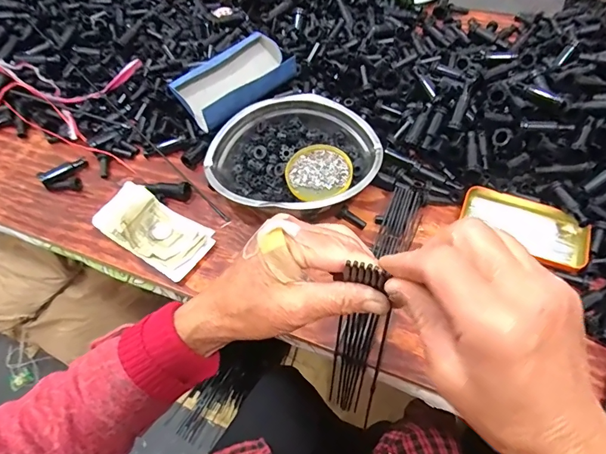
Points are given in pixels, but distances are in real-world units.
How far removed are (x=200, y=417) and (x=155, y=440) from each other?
129mm

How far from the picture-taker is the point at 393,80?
610mm

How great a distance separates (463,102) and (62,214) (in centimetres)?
57.3

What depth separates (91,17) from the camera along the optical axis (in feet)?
2.465

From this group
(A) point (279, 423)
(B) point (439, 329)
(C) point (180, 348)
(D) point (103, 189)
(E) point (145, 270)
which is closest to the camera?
(B) point (439, 329)

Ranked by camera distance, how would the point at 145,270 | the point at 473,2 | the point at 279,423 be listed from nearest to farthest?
the point at 145,270
the point at 279,423
the point at 473,2

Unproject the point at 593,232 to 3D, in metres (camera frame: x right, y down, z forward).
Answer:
(0.340, 0.006, 0.490)

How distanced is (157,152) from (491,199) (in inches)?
18.77

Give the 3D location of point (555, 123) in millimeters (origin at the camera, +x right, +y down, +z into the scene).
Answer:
(325, -133, 540)

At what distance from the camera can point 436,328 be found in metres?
0.226

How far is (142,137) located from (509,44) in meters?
0.611

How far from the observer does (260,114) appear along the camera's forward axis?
23.08 inches

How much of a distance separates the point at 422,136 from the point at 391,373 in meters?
0.316

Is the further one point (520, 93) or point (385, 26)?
point (385, 26)

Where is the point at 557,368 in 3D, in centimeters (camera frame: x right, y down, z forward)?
(11.6, 6.5, 19.1)

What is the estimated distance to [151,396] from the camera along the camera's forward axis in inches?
11.69

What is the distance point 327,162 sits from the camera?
0.551 metres

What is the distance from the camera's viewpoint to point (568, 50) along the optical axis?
2.068 feet

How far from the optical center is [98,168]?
0.615 m

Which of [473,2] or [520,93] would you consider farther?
[473,2]

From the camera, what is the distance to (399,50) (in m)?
0.641

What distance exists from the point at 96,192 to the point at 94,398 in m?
0.383

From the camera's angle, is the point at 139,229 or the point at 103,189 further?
the point at 103,189
